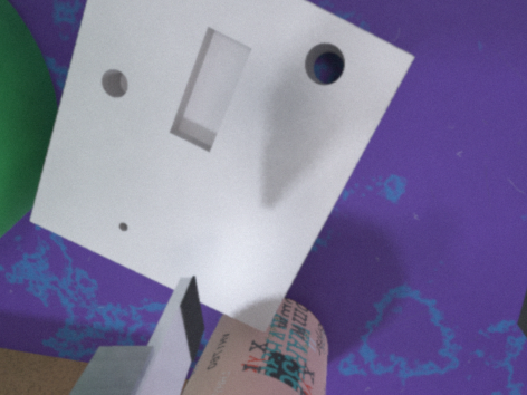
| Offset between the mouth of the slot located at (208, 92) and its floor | 0.009 m |
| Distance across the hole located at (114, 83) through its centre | 0.012 m |
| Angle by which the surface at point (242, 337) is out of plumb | 0 deg |
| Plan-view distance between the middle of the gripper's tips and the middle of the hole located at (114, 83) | 0.126 m |
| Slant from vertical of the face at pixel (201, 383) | 0 deg |
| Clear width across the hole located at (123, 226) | 0.005 m |
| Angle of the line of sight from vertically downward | 21 deg |
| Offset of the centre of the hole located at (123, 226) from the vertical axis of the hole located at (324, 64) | 0.120 m |
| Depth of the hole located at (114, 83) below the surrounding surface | 0.015 m |
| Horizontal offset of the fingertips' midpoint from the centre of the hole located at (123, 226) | 0.110 m |
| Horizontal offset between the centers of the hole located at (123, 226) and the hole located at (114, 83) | 0.066 m |
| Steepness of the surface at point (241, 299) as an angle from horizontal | 0 deg |
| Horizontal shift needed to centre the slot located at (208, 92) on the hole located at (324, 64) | 0.049 m |
